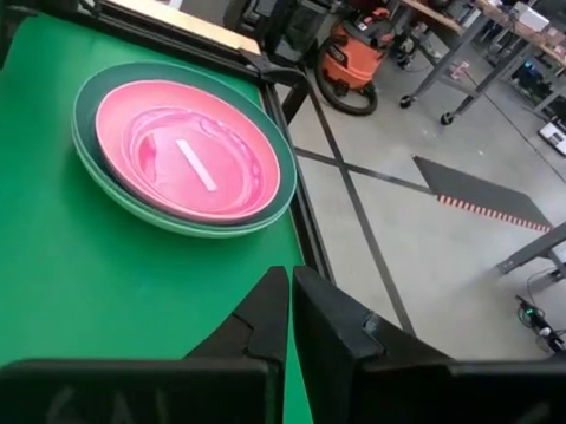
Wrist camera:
Compared to the point at <437, 307>, how much farther from the lens is the point at <412, 135>?

Depth difference is 1.38 m.

how far between the point at <381, 178> and the point at <412, 135>

1.01 m or so.

The point at <495, 149> — depth?

The point at <495, 149> sits about 4.13 m away.

